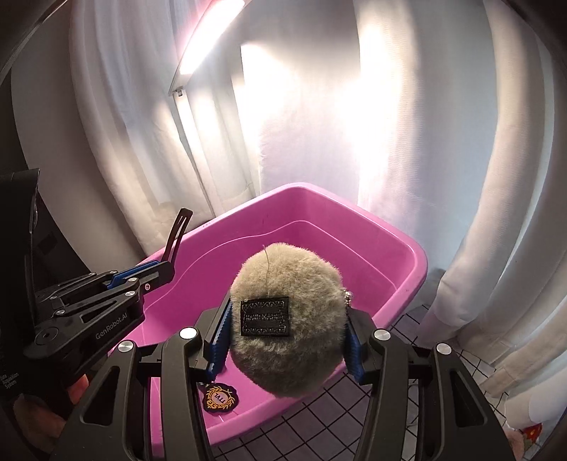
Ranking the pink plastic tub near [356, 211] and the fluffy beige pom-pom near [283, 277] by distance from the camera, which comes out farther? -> the pink plastic tub
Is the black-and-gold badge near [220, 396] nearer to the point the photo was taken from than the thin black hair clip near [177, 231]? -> no
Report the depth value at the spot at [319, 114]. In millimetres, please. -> approx. 298 millimetres
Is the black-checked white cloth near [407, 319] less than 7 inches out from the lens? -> no
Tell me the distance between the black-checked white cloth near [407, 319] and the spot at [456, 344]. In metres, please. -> approx. 0.11 metres
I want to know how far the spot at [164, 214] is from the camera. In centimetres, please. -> approx. 57 centimetres
